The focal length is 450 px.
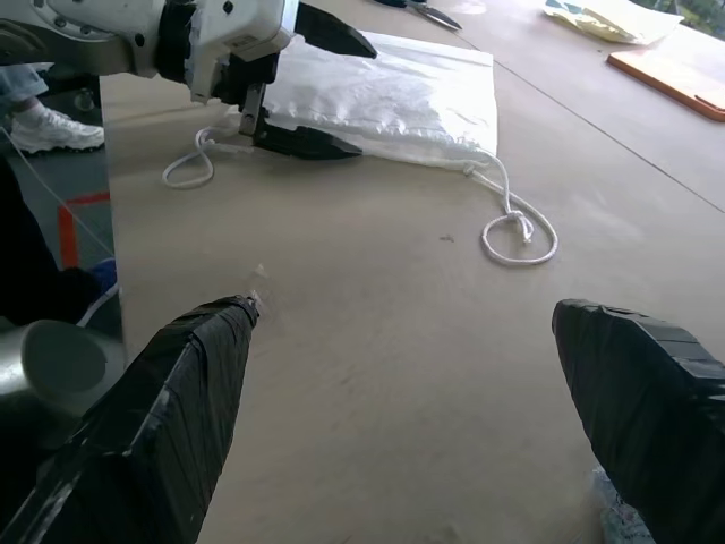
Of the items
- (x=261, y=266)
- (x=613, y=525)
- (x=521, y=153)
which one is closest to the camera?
(x=613, y=525)

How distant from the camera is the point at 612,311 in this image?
0.084 m

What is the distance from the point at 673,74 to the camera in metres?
0.469

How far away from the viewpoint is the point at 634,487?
0.234ft

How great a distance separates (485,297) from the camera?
0.235 m

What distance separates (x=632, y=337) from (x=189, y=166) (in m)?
0.288

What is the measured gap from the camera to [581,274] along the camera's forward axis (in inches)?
9.95

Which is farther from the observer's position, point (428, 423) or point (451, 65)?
point (451, 65)

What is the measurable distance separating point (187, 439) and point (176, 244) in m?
0.201

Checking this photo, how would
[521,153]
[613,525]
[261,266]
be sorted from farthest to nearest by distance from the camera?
1. [521,153]
2. [261,266]
3. [613,525]

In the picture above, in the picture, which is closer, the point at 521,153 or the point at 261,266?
the point at 261,266

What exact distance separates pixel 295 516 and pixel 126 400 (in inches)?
4.40

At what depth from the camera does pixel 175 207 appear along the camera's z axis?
0.267 metres

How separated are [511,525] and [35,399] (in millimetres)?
293

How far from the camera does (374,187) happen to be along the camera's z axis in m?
0.298

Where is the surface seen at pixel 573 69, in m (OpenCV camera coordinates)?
(0.236, -0.221, 0.480)

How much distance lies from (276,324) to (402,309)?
0.062 meters

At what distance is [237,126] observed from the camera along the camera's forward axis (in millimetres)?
339

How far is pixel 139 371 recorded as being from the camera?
0.065 metres

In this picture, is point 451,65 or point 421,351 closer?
point 421,351

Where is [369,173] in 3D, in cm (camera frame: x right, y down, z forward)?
(0.9, -6.8, 31.0)

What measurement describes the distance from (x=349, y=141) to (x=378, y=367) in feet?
0.628

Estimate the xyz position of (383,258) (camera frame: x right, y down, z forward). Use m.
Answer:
(0.015, -0.007, 0.250)
